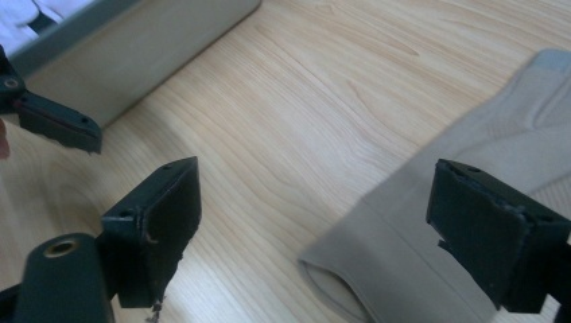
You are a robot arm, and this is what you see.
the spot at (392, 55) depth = 0.244 meters
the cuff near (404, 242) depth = 0.177 meters
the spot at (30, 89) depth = 0.194 meters
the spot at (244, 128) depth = 0.233 meters
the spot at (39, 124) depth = 0.157 meters
